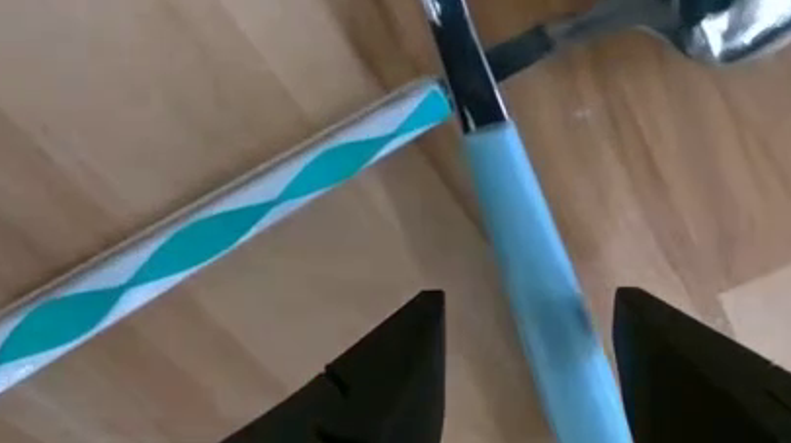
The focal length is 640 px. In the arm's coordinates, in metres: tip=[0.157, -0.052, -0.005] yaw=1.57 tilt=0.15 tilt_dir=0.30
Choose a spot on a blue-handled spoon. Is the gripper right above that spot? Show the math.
Blue-handled spoon: at (510, 246)
Where the gripper would land: (533, 302)
Offset right in the image ~ -0.005 m
Offset up in the image ~ 0.011 m
Image right, in the arm's axes = (cos(yaw), sin(yaw)) = (cos(1.57), sin(1.57)) = (0.001, 1.000)
Image up, in the arm's axes = (-sin(yaw), cos(yaw)) = (-1.000, 0.001)
Move = offset right * image right + offset up * image up = -0.005 * (0.001, 1.000) + 0.011 * (-1.000, 0.001) = (-0.011, -0.005) m
New position = tip + move = (0.157, -0.052) + (-0.011, -0.005) = (0.146, -0.057) m
Distance to move = sqrt((-0.011)**2 + (-0.005)**2) = 0.012 m
Lined up (within 0.02 m)? 0.012 < 0.02, so yes
